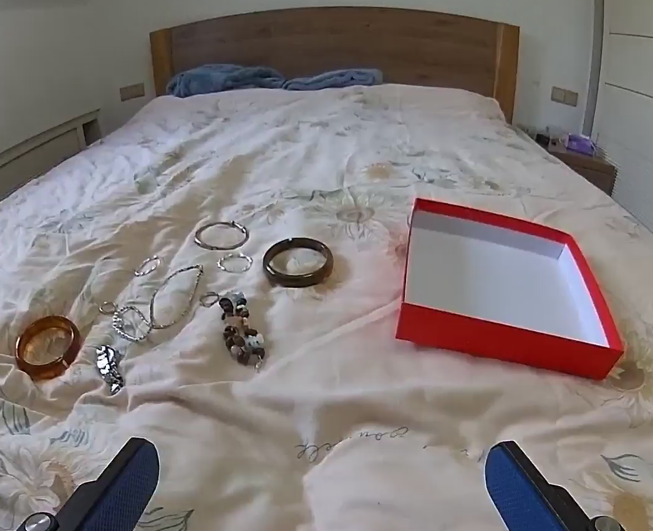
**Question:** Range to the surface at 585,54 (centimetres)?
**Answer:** Approx. 151.8 cm

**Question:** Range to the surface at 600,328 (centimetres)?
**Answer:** Approx. 29.8 cm

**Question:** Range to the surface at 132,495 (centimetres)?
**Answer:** Approx. 7.5 cm

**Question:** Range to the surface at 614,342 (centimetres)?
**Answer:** Approx. 26.6 cm

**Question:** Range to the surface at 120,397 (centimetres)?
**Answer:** Approx. 25.8 cm

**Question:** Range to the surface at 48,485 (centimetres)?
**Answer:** Approx. 16.3 cm

